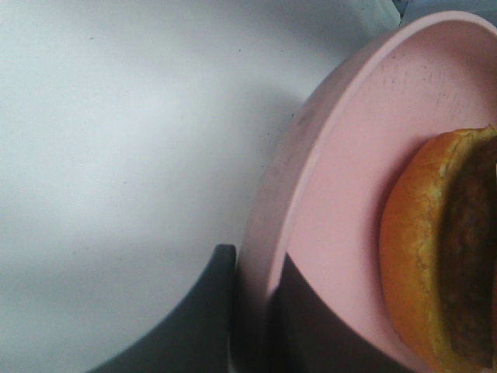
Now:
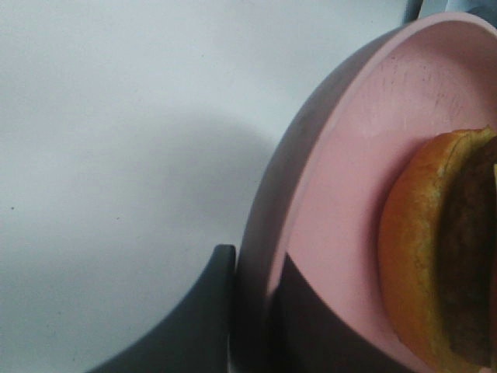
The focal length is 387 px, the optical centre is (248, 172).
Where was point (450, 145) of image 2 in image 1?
moved
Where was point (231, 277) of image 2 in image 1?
on the gripper
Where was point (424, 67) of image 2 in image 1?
moved
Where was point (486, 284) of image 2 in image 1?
moved
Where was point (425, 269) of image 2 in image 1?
moved
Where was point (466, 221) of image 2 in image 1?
moved
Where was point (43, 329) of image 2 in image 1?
out of view
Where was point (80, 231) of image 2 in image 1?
out of view
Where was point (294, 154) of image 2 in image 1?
moved
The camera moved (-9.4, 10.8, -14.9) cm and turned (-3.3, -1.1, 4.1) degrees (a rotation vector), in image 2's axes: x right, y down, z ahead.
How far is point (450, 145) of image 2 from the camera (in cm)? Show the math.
Same point in image 1: it moved, so can't triangulate
Estimated depth ≈ 14.9 cm
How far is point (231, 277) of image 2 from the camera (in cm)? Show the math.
Same point in image 1: it moves with the camera, so can't triangulate
Estimated depth ≈ 9.7 cm
